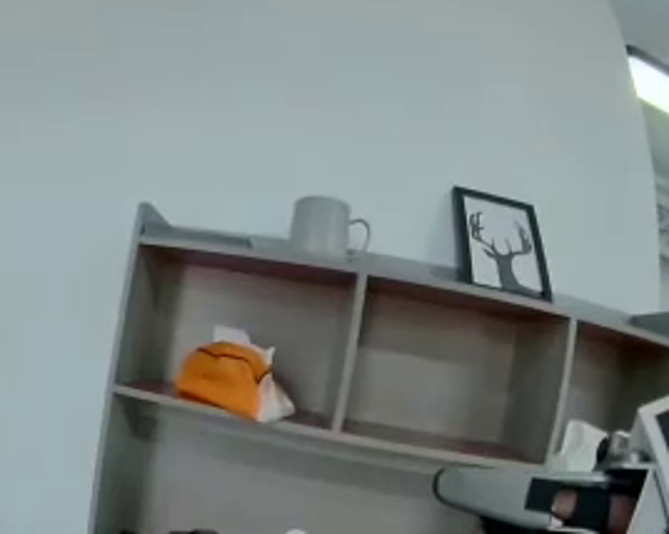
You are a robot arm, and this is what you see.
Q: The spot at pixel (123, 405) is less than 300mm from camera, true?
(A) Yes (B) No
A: (B) No
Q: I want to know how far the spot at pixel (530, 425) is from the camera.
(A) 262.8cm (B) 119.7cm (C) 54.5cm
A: (C) 54.5cm
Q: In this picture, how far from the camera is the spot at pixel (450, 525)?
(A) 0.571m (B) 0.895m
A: (A) 0.571m
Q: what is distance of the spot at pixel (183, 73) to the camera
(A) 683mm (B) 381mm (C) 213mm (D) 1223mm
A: (A) 683mm
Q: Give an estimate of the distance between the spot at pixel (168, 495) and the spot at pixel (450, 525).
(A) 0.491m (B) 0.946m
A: (A) 0.491m
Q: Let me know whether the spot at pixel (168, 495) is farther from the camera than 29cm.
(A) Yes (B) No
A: (A) Yes
